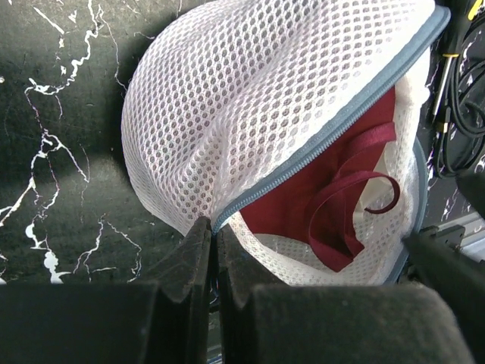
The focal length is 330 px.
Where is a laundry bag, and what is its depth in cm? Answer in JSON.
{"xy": [276, 95], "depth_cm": 12.2}
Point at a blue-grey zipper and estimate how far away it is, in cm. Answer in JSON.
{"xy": [428, 33], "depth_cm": 11.8}
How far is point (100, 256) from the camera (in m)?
0.237
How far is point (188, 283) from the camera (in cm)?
7.7
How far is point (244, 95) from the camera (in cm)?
12.9
